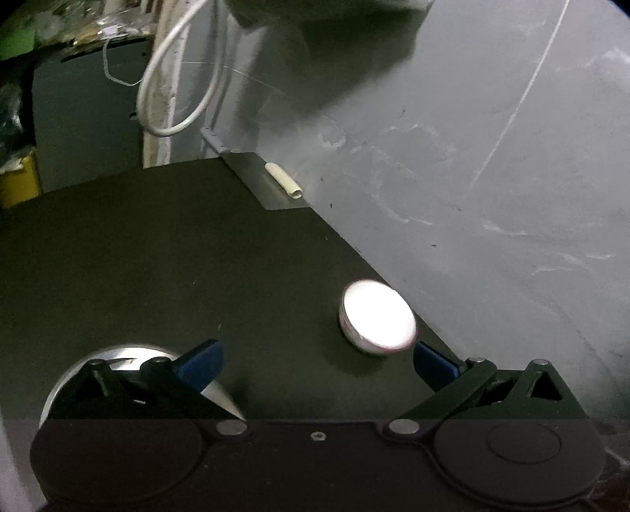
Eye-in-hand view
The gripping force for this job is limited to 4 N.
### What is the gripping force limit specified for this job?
The gripping force limit is 4 N.

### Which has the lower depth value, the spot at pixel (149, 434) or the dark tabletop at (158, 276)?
The spot at pixel (149, 434)

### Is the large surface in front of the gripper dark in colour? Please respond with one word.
Yes

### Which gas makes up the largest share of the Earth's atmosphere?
Nitrogen makes up the largest share of the Earth's atmosphere.

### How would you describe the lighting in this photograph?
Dim and uneven

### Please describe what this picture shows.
A two-fingered gripper is positioned above a dark surface beside a grey wall, with a round, white-topped object between its fingers and a pale, elongated object farther back.

